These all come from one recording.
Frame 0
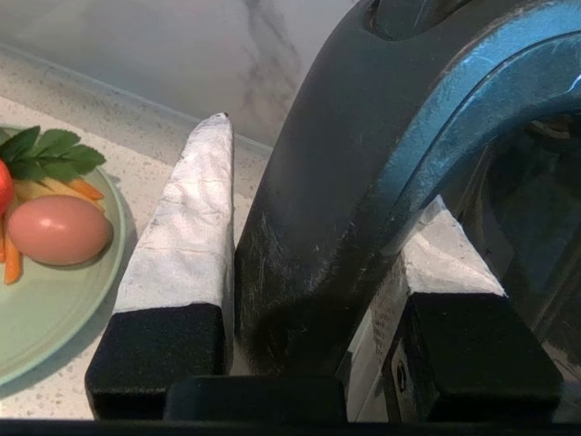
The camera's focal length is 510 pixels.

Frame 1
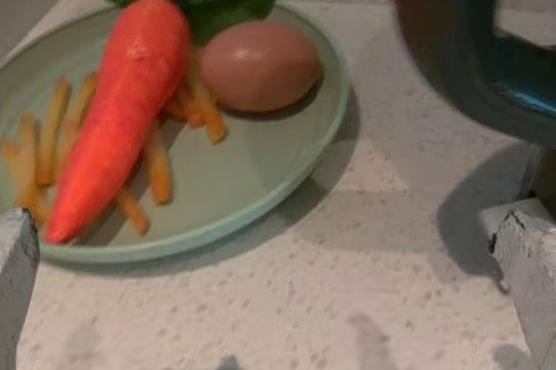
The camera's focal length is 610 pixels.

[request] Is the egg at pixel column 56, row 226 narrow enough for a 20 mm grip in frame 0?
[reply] no
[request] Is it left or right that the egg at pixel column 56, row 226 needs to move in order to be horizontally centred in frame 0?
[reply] right
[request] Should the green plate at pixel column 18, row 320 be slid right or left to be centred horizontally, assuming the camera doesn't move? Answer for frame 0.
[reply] right
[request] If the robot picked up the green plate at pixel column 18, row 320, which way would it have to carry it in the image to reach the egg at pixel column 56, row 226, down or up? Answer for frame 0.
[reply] up
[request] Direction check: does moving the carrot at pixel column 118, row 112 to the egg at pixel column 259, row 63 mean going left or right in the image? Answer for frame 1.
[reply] right
